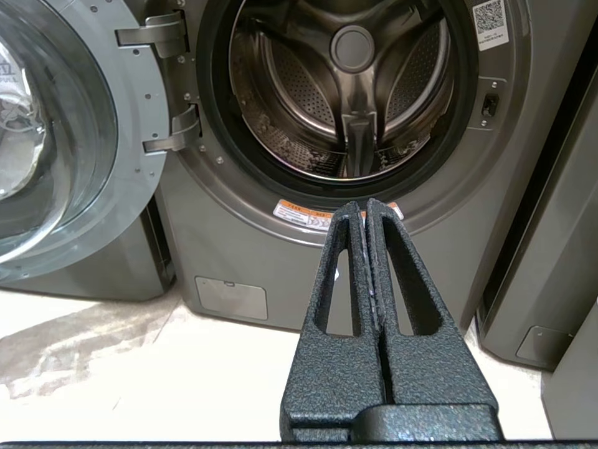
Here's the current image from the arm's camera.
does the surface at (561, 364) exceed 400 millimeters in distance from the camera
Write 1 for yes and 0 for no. 1
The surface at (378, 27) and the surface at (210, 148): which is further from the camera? the surface at (378, 27)
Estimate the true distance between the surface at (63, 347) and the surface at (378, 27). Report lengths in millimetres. 1097 millimeters
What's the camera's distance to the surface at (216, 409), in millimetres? 853 millimeters
